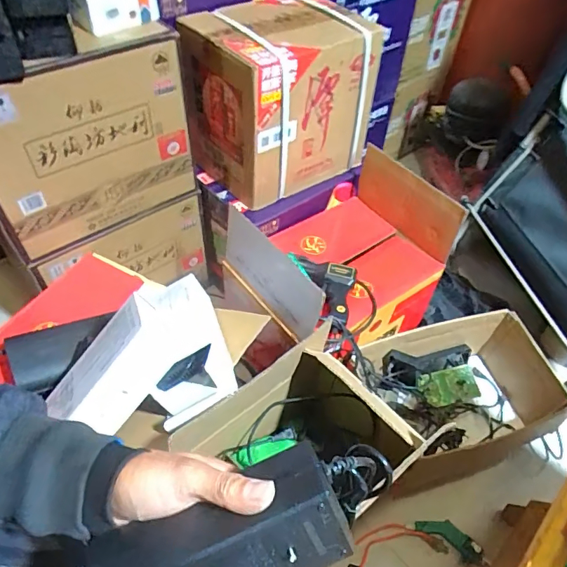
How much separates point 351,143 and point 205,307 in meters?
0.508

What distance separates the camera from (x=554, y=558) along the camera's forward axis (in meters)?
0.351

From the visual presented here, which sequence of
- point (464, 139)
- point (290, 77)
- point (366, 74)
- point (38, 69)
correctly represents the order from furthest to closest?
1. point (464, 139)
2. point (366, 74)
3. point (290, 77)
4. point (38, 69)

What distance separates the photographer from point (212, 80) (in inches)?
34.46

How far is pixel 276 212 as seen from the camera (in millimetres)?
1005

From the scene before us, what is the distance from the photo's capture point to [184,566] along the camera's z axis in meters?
0.274

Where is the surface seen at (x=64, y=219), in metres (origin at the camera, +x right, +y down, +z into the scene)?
(-0.392, -0.111, 0.854)

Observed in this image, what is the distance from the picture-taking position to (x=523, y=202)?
3.440 ft

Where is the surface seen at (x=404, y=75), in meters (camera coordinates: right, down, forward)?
(0.365, -0.612, 1.437)

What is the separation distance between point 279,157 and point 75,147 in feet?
1.199

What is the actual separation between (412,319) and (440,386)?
0.164 m

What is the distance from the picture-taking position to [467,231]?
1.247 m

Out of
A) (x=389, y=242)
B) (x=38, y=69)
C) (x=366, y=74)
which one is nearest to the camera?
(x=38, y=69)

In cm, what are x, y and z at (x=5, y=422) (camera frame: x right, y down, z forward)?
(-20.0, 10.1, 32.7)

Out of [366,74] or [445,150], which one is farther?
[445,150]

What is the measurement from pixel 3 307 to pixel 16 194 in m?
0.527

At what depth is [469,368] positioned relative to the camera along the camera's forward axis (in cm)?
103.4

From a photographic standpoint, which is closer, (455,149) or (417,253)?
(417,253)

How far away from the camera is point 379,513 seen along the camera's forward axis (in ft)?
2.851

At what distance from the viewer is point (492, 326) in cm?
101.9

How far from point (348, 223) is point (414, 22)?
0.648 meters

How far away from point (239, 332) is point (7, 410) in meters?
0.475

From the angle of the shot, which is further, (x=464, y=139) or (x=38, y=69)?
(x=464, y=139)
